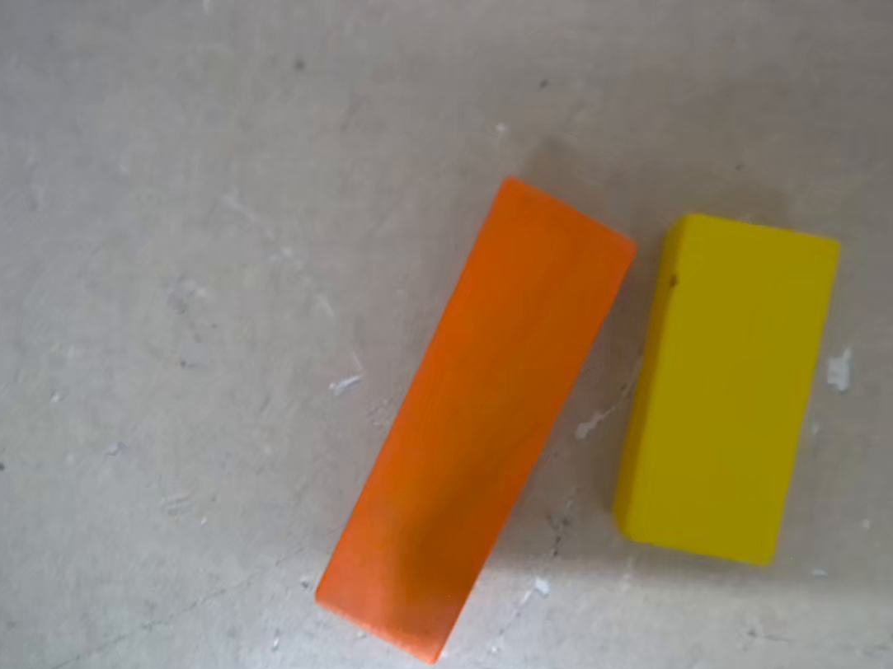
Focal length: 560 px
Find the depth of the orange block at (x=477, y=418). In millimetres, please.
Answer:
111 mm
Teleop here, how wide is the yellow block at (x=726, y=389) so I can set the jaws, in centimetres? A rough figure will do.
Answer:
3 cm
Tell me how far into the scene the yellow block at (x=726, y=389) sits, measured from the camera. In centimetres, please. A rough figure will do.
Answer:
11 cm
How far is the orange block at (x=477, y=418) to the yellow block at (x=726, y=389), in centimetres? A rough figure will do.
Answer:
5 cm
